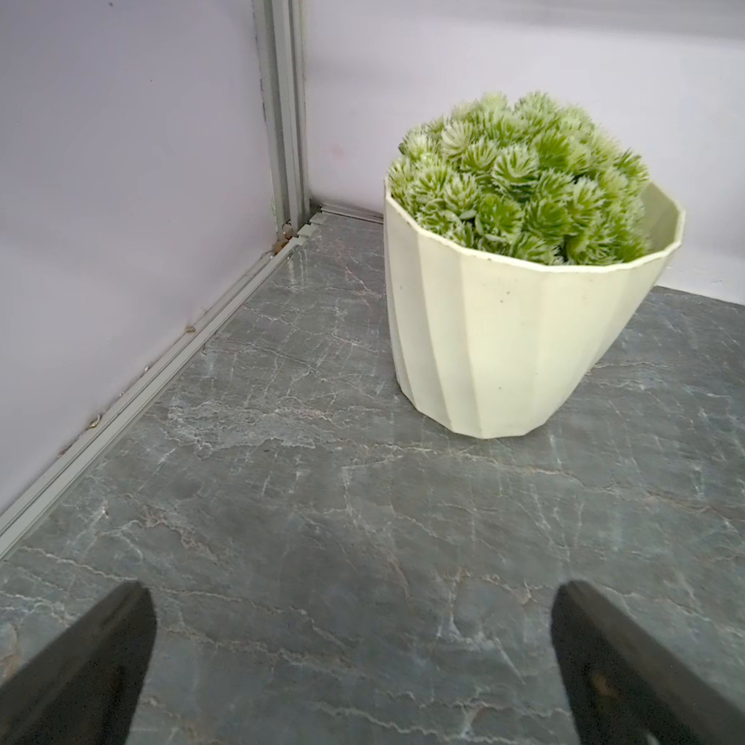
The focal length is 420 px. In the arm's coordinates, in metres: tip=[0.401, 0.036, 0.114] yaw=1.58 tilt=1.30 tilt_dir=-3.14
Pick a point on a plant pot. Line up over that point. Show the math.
Plant pot: pixel (486, 333)
Where the gripper would land: (341, 712)
Error right in the picture ≈ 0.062 m
Error up in the picture ≈ 0.107 m
Picture right, in the arm's axes = (cos(yaw), sin(yaw)) = (cos(1.58), sin(1.58)) = (-0.009, 1.000)
Picture up, in the arm's axes = (-sin(yaw), cos(yaw)) = (-1.000, -0.009)
Move = error right × picture right + error up × picture up = 0.062 × (-0.009, 1.000) + 0.107 × (-1.000, -0.009) = (-0.108, 0.061) m
Goal = tip + move = (0.401, 0.036) + (-0.108, 0.061) = (0.293, 0.097) m
Distance to move = √((-0.108)² + 0.061²) = 0.124 m
Lined up to begin with (within 0.02 m)? 0.124 ≥ 0.02, so no
